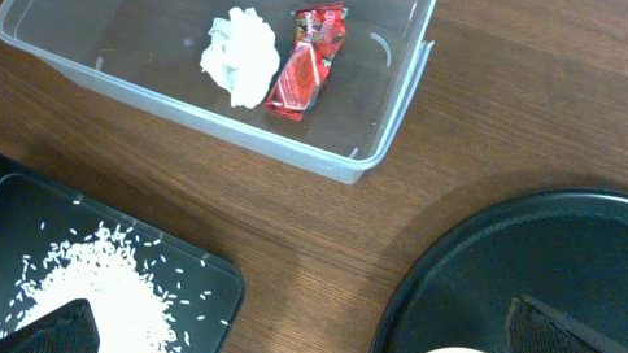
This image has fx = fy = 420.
For someone behind the camera facing the same way, is the shallow black tray at 598,252 on their left-hand side?

no

Should a centred tool travel towards or away from the left side of the frame to grab the shallow black tray at 598,252?

away from

